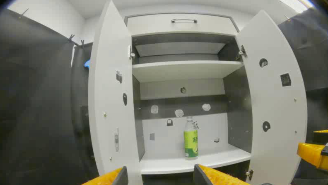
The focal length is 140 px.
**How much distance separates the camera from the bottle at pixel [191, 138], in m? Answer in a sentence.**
Relative to the camera, the bottle at pixel [191, 138] sits at a depth of 0.526 metres.

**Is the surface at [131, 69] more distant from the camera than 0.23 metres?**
Yes

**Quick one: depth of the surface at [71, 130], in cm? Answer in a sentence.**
In camera coordinates, the surface at [71, 130] has a depth of 86.4 centimetres.

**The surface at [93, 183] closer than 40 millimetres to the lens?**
No

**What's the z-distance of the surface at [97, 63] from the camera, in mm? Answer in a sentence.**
In this image, the depth of the surface at [97, 63] is roughly 221 millimetres.

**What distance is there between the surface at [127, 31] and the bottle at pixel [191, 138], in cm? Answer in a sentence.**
The surface at [127, 31] and the bottle at pixel [191, 138] are 55.6 centimetres apart.

